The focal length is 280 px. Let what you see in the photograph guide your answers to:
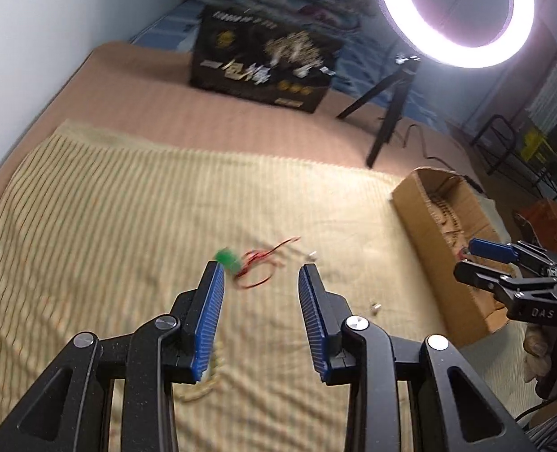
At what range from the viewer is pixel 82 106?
0.989 ft

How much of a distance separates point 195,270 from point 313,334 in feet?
0.615

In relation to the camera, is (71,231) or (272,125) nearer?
(71,231)

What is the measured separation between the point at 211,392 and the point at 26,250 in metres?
0.219

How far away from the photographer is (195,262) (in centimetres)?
25.4

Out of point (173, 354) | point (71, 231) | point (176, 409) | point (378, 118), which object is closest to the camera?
point (173, 354)

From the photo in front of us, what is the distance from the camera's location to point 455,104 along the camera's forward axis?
1.682 meters

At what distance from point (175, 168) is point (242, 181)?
0.082 metres

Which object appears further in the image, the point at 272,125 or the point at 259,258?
the point at 272,125

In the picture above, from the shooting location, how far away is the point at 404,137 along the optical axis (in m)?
0.560

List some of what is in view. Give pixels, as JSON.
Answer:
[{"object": "red cord bracelet", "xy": [258, 265]}]

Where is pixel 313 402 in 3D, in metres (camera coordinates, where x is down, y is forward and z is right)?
(0.164, 0.217, 0.034)

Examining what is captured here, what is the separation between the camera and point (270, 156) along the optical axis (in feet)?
1.227

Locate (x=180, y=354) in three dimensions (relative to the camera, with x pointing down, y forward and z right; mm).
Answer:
(38, 71, -28)

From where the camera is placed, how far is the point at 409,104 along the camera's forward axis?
29.76 inches

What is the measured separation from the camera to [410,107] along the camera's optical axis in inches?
29.06

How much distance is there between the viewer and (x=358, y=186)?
0.397 metres

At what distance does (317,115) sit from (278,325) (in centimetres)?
38.5
